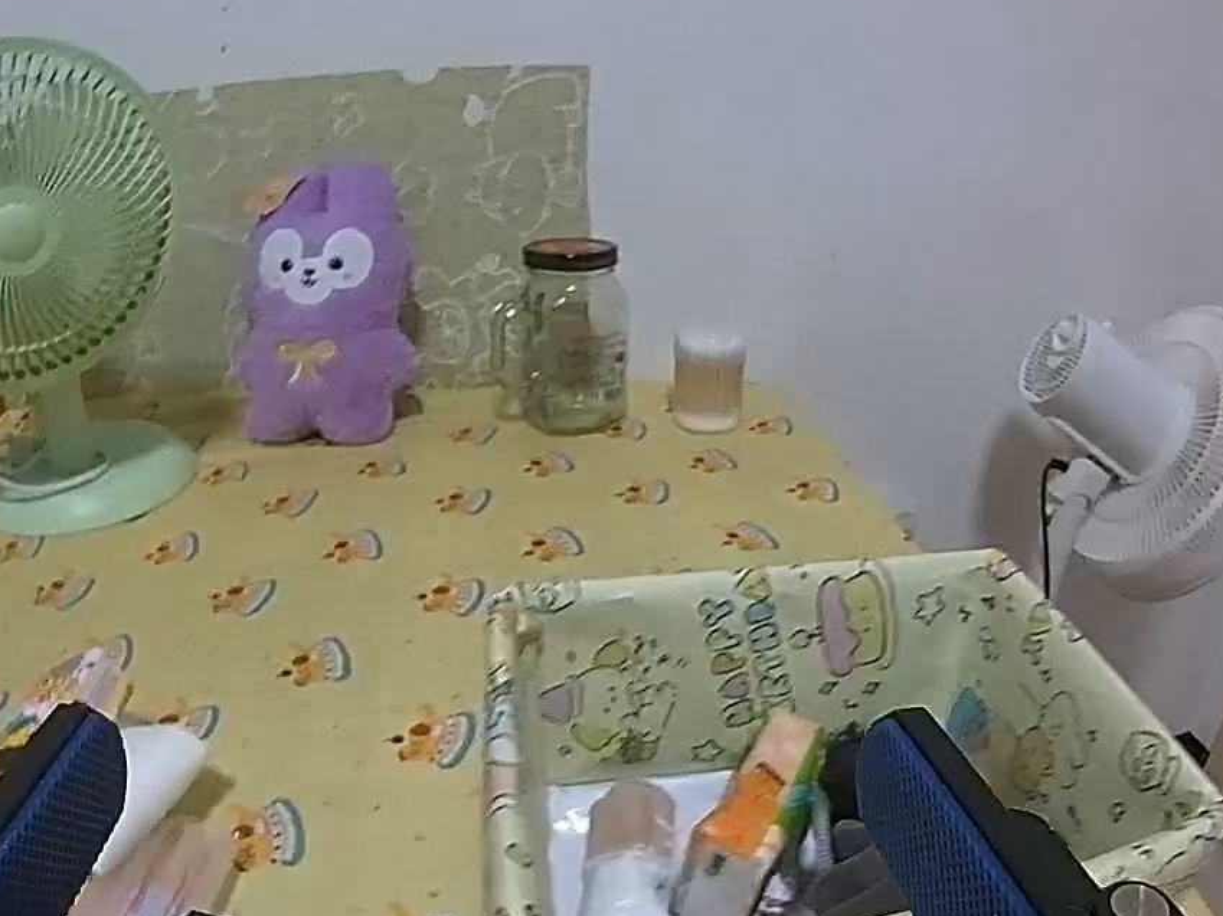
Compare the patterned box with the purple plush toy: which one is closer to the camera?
The patterned box.
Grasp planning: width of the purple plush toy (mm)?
118 millimetres.
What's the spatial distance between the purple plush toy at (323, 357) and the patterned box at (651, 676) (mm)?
419 millimetres.
